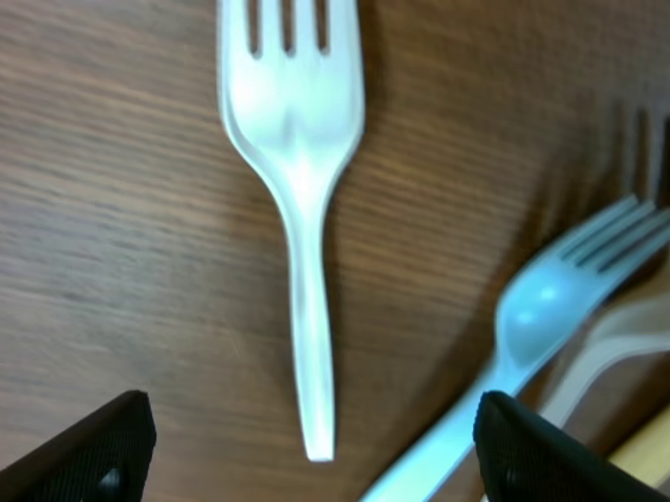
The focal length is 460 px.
Measured from the fingertips, the white utensil handle at x=416, y=476 is 9.1 cm away.
